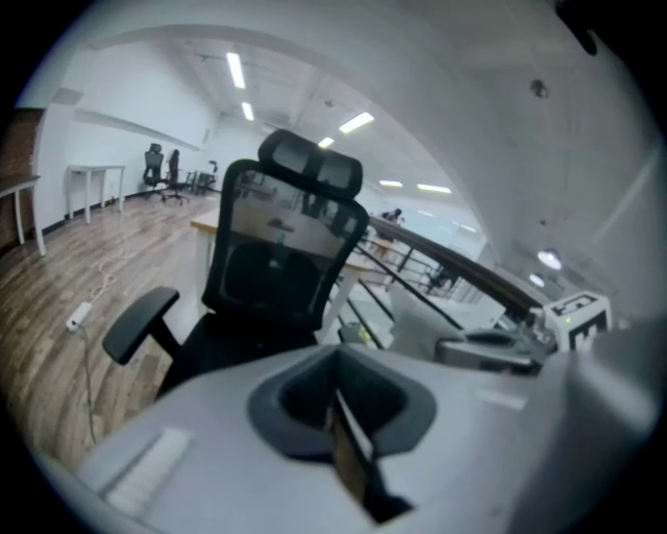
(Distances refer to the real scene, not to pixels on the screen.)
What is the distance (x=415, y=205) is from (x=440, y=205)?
885 millimetres

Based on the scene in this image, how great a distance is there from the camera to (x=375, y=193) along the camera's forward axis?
5582 mm

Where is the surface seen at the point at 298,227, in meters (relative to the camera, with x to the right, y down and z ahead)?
(-0.117, -0.134, 0.505)

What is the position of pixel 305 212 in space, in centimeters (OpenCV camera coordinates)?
(-9.3, -18.7, 50.2)

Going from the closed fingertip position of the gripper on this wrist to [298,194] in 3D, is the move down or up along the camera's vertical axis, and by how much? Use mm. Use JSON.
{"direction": "up", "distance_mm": 297}

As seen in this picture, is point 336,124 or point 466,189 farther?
point 336,124

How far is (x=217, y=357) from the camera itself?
37.3 cm

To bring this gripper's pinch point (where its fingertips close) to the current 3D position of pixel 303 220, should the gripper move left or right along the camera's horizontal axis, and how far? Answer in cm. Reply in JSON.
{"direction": "left", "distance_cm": 10.8}

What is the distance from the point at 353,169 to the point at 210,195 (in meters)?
5.732

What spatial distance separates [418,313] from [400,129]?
13.385 ft

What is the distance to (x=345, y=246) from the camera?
56.5 cm

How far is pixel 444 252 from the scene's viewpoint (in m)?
0.532

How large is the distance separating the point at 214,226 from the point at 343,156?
0.519 metres

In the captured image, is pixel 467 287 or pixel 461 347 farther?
pixel 467 287

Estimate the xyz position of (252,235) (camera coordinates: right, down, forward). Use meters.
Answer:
(-0.260, -0.105, 0.463)

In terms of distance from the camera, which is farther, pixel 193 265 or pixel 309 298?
pixel 193 265

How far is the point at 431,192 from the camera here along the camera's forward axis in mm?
4199

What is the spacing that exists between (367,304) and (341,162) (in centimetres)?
170.4

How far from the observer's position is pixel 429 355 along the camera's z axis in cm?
15.9

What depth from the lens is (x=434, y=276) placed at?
11.170 feet

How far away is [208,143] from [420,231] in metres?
7.864

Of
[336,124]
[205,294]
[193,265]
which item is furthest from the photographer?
[336,124]

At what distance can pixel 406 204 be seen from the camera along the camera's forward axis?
5.135m

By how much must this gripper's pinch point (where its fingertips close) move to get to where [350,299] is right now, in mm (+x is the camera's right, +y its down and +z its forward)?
(110, 171, 971)

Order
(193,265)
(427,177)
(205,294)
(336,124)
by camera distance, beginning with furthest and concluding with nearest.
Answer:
1. (427,177)
2. (336,124)
3. (193,265)
4. (205,294)

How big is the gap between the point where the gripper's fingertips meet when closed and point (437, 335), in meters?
0.122

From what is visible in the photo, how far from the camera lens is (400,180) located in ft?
15.507
